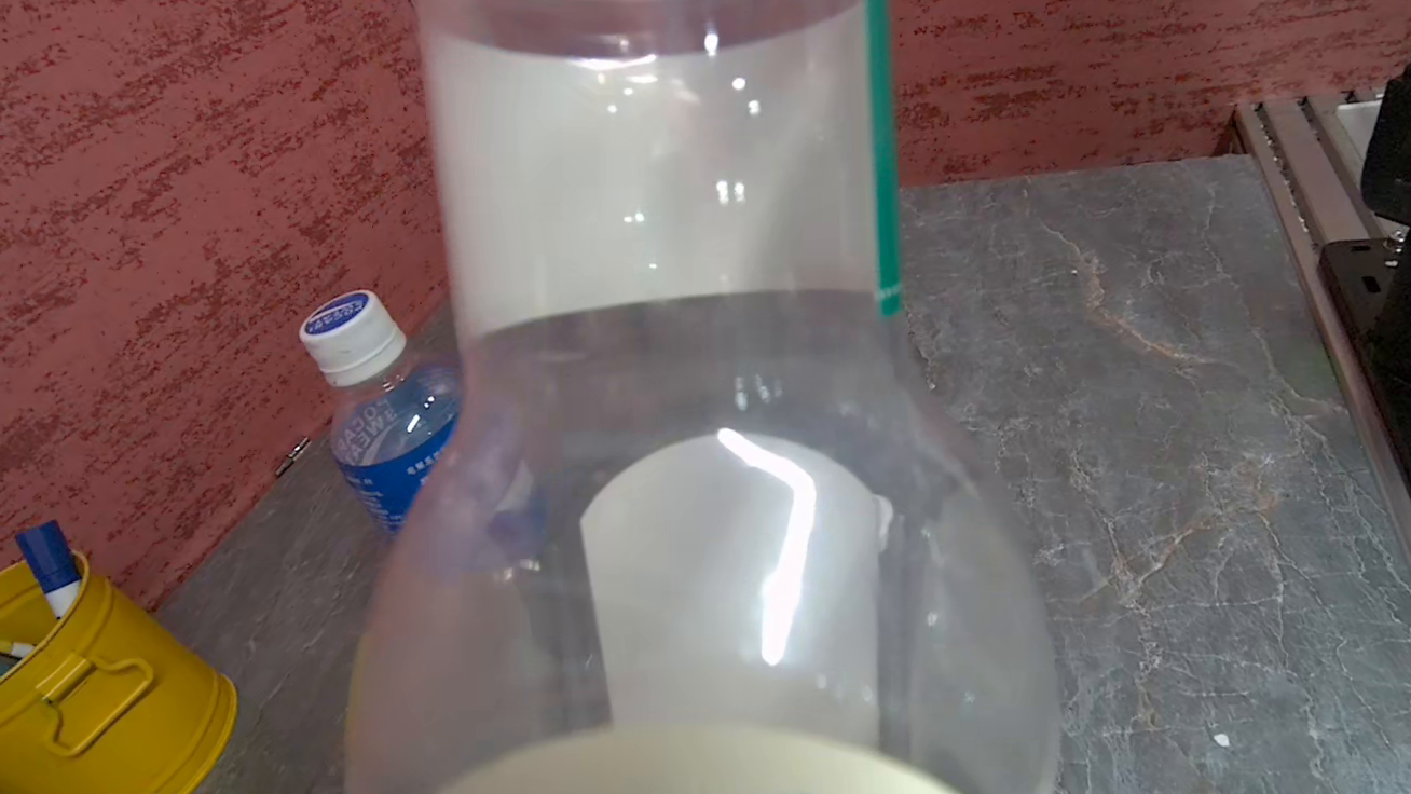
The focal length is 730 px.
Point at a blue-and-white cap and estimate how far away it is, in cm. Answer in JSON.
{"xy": [344, 329], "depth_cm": 26.7}
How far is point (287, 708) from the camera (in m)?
0.411
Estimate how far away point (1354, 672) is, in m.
0.286
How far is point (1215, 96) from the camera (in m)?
0.615
